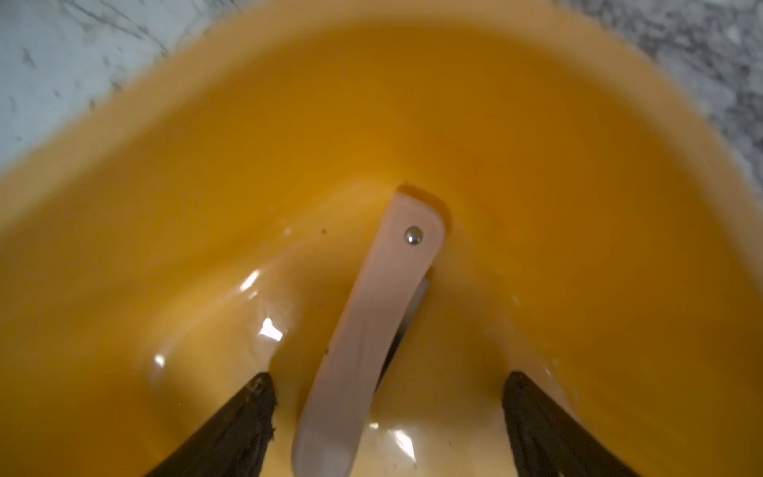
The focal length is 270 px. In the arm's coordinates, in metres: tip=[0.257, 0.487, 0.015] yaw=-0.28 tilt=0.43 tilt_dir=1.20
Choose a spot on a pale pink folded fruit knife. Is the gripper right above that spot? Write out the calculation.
Pale pink folded fruit knife: pixel (372, 330)
Going straight down, the gripper lands at: (384, 384)
Offset right in the picture ≈ -0.005 m
Offset up in the picture ≈ 0.020 m
Picture right, in the arm's axes = (cos(yaw), sin(yaw)) = (cos(-0.28), sin(-0.28)) = (0.961, -0.276)
Picture up, in the arm's axes = (-sin(yaw), cos(yaw)) = (0.276, 0.961)
Move = offset right × picture right + offset up × picture up = -0.005 × (0.961, -0.276) + 0.020 × (0.276, 0.961) = (0.001, 0.021) m
Target = tip + move = (0.257, 0.487) + (0.001, 0.021) = (0.258, 0.508) m
Length of the move = √(0.001² + 0.021²) = 0.021 m
Lined up (within 0.02 m)? 0.021 ≥ 0.02, so no
